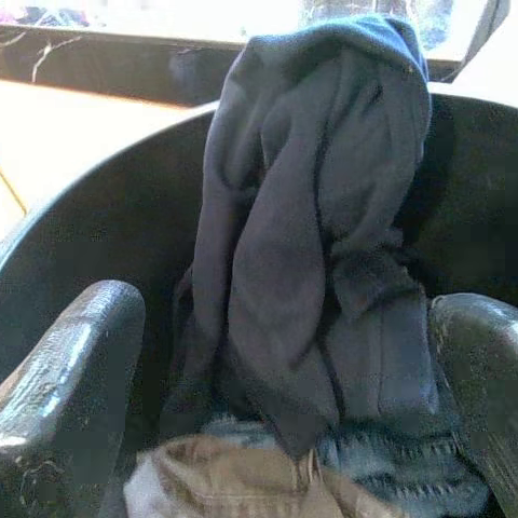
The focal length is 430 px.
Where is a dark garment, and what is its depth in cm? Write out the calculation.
Location: (300, 307)
Endpoints: (289, 34), (298, 455)
Apparent span = sqrt((298 - 289)^2 + (455 - 34)^2) = 421 px
True span ≈ 19.6 cm
Distance = focal length * true span / apparent span = 430 * 19.6 / 421 = 20.0 cm
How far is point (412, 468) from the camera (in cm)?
22.7
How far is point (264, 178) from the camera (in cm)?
19.7
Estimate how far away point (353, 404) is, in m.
0.20
